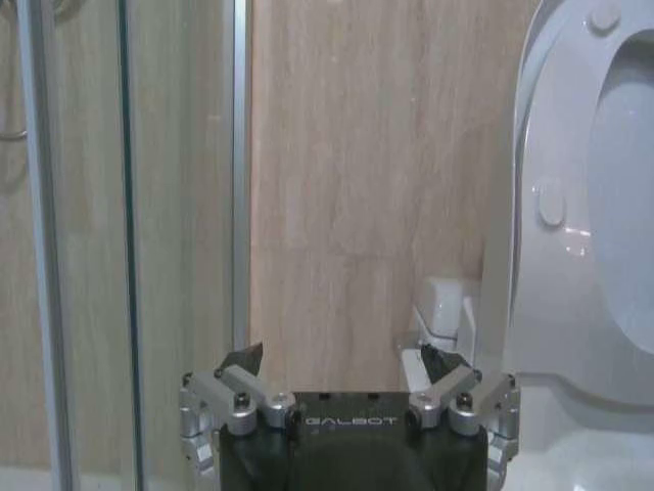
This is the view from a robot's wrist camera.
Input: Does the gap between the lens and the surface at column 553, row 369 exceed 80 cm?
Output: No.
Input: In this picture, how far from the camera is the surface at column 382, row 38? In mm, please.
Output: Approx. 725 mm.
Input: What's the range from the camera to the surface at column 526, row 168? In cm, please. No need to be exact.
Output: Approx. 41 cm.
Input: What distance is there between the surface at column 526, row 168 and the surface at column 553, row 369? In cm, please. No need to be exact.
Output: Approx. 20 cm.
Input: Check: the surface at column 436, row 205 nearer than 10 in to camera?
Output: No.
